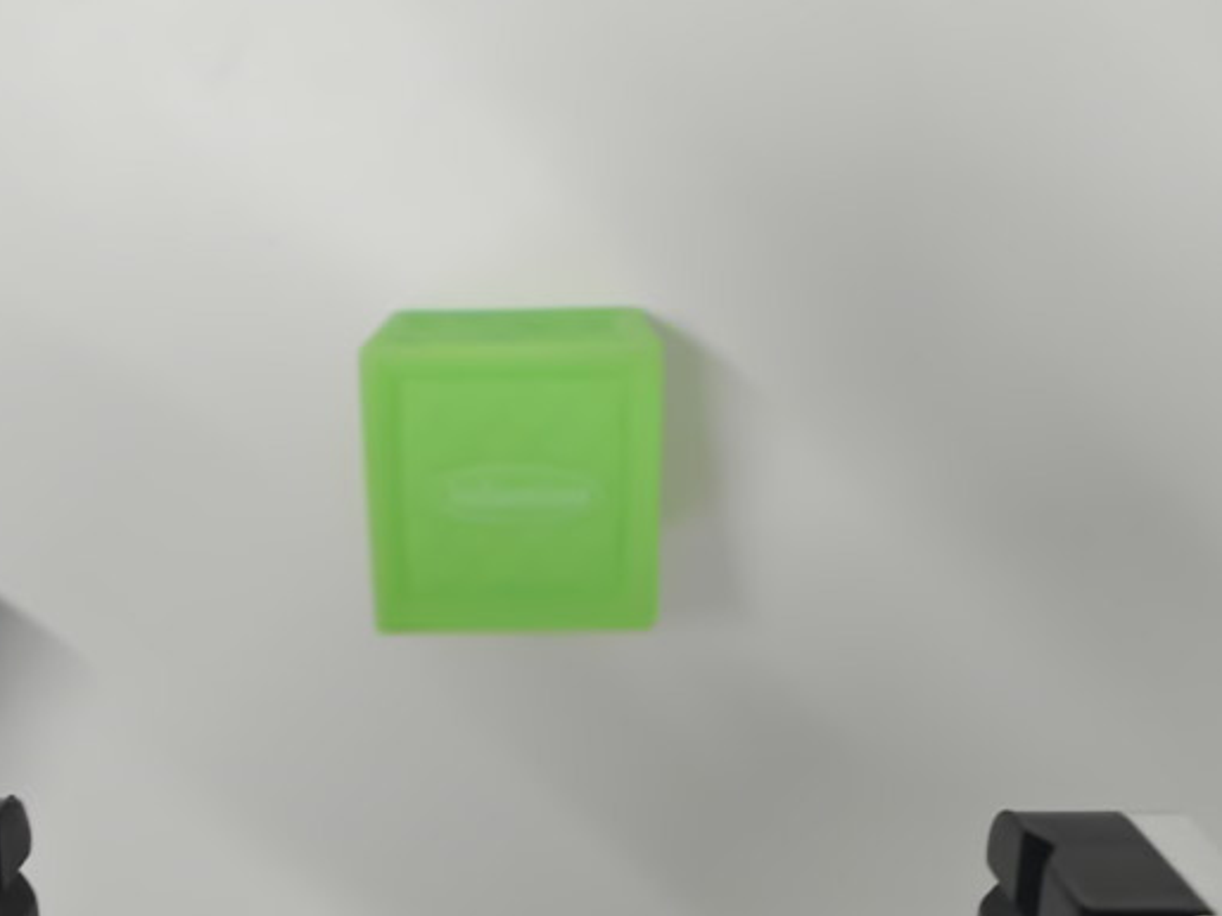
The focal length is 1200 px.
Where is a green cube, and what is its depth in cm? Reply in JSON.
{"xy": [511, 423], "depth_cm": 21.7}
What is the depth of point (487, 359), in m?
0.215
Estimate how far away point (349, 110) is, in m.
0.251
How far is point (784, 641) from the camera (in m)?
0.283
